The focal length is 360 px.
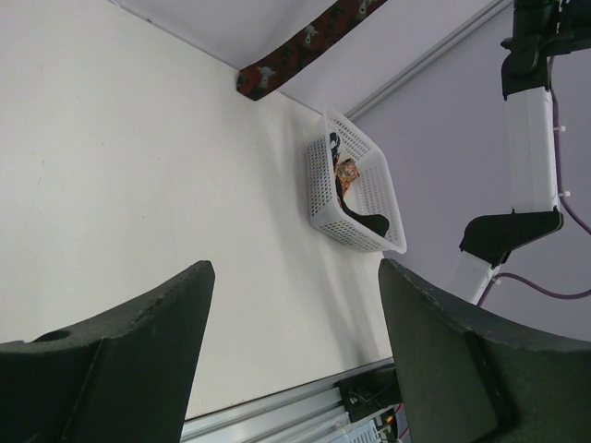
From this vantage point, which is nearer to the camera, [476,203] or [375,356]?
[375,356]

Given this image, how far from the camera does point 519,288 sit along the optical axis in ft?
2.732

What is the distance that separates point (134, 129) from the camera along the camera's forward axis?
56.1 cm

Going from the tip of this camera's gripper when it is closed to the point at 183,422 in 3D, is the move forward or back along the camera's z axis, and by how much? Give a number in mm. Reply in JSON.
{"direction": "back", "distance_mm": 35}

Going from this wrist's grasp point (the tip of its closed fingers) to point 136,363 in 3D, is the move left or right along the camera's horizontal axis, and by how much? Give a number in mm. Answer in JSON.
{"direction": "left", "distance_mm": 35}

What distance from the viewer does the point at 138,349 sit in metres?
0.082

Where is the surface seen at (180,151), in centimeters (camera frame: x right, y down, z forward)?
(-20.0, -12.3, 60.9)

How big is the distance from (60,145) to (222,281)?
284 mm

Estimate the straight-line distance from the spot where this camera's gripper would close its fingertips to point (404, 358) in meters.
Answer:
0.056

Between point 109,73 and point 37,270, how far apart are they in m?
0.352

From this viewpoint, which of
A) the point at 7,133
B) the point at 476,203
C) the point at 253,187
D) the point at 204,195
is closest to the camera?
the point at 7,133

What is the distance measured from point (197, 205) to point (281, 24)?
493mm

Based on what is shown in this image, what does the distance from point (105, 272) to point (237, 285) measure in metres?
0.199

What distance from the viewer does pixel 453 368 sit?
0.079 metres

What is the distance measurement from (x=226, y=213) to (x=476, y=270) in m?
0.415

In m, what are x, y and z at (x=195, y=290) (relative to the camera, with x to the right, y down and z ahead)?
(-0.036, 0.023, 0.125)

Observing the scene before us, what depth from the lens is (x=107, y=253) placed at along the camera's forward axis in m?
0.443

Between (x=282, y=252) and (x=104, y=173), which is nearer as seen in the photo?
(x=104, y=173)

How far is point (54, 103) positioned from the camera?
0.484 m

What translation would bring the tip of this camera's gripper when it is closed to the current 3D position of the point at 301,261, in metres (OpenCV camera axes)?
(0.007, 0.056, 0.565)

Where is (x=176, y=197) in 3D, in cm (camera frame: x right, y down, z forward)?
(-18.9, -4.1, 56.0)

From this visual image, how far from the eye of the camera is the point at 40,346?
6.3 cm

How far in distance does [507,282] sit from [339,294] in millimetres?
422

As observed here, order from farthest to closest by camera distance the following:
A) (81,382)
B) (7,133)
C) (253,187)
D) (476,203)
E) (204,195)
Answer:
(476,203) → (253,187) → (204,195) → (7,133) → (81,382)

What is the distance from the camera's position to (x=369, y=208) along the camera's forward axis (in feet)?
3.147

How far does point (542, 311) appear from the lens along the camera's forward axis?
0.798m

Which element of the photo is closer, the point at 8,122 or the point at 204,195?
the point at 8,122
